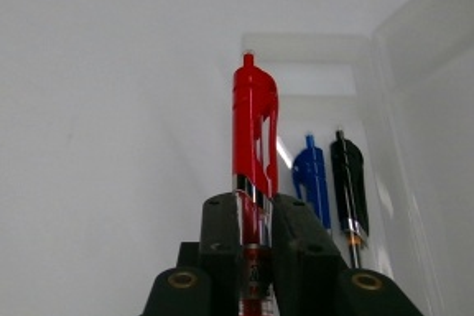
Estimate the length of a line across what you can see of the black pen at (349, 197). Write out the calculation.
Real size ≈ 1.3 cm
Endpoints: (337, 199), (364, 196)
Size in pixels = √((364 − 337)² + (199 − 196)²) = 27 px
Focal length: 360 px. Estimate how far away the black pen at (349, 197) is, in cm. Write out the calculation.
Distance = focal length × real size ÷ size in pixels = 360 × 1.3 ÷ 27 = 17.3 cm
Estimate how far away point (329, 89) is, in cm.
20.6
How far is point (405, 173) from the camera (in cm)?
18.7
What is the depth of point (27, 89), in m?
0.200
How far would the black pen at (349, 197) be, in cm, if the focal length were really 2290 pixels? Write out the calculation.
Distance = focal length × real size ÷ size in pixels = 2290 × 1.3 ÷ 27 = 110.3 cm
